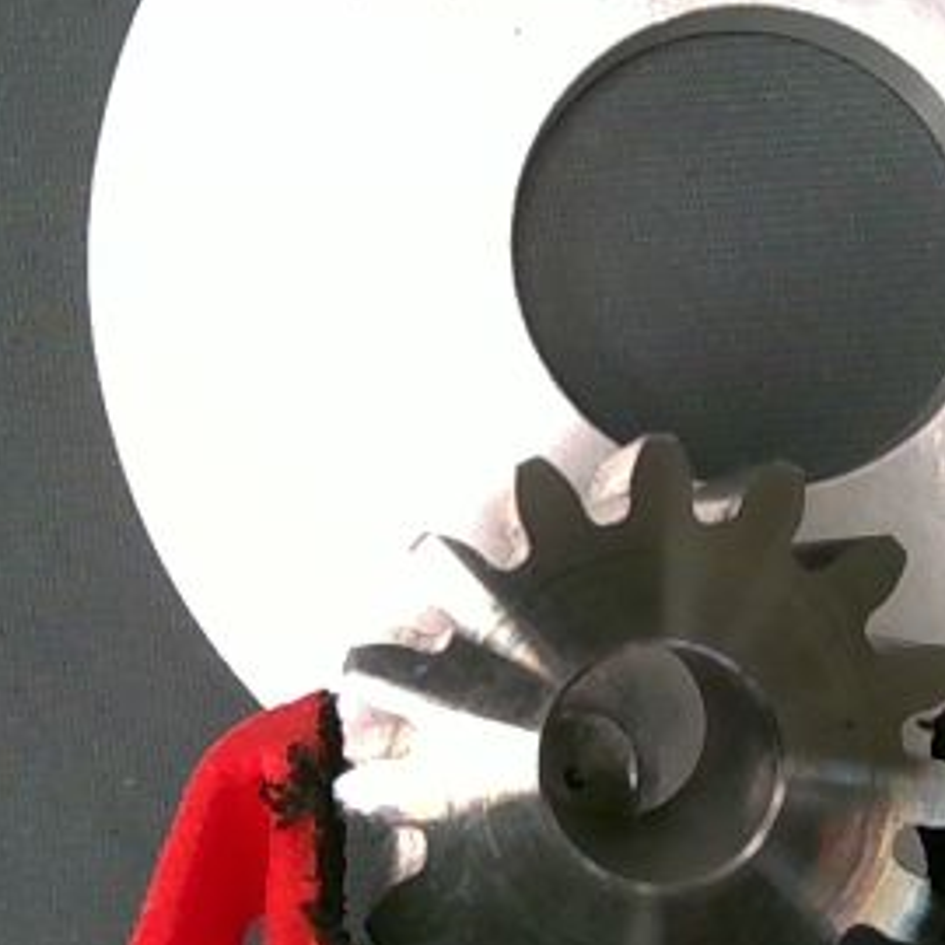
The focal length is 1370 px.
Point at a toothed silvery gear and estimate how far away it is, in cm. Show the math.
Pixel: (649, 775)
Edges: (392, 644), (924, 894)
Span in pixels = √((924 - 392)² + (894 - 644)²) = 588 px
True span ≈ 3.7 cm
Distance from the camera = focal length × true span / span in pixels = 1370 × 3.7 / 588 = 8.6 cm
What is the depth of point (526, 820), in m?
0.08
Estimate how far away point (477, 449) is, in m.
0.14
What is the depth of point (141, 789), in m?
0.14
